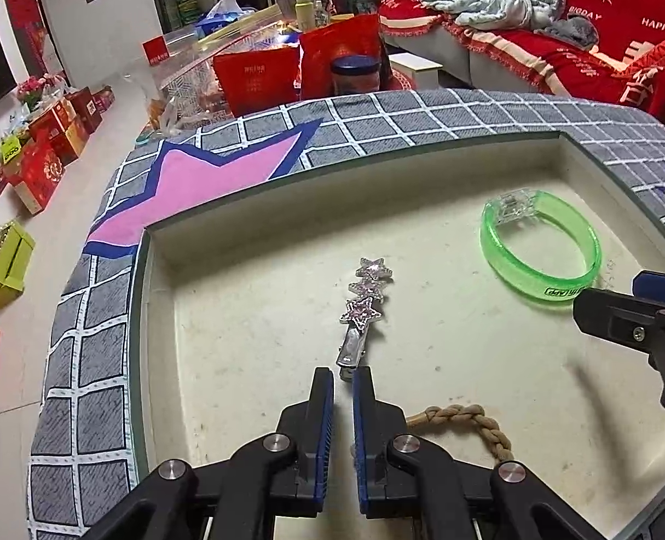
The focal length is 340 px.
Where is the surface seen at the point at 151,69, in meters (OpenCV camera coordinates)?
(-0.400, -0.446, 0.570)

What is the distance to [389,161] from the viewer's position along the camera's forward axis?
18.2cm

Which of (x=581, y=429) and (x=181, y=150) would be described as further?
(x=181, y=150)

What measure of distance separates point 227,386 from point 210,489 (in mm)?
80

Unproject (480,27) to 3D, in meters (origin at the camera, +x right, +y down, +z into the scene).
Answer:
(0.605, -1.038, 1.049)

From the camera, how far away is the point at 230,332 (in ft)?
0.515

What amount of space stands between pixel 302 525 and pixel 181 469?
6.7 cm

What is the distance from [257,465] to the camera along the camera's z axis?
6.6 cm

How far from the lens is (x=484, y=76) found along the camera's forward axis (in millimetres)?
1185

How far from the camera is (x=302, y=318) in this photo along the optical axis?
15.8 cm

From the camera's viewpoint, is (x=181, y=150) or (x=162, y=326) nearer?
(x=162, y=326)

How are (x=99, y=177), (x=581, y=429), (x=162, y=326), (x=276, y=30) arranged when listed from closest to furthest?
(x=581, y=429)
(x=162, y=326)
(x=276, y=30)
(x=99, y=177)

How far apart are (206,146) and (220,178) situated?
0.060m

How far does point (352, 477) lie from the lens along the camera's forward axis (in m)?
0.110

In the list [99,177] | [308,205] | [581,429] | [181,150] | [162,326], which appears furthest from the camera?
[99,177]

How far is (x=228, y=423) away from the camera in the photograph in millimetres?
129

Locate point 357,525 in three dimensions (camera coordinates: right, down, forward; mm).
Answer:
(8, 94, 98)

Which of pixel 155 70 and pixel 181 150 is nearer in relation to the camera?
pixel 181 150

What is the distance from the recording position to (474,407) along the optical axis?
4.53 inches

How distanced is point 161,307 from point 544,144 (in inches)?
10.61

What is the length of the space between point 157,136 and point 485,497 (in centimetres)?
75.1

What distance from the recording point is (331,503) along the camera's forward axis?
105 millimetres

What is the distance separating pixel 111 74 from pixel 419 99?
15.740ft
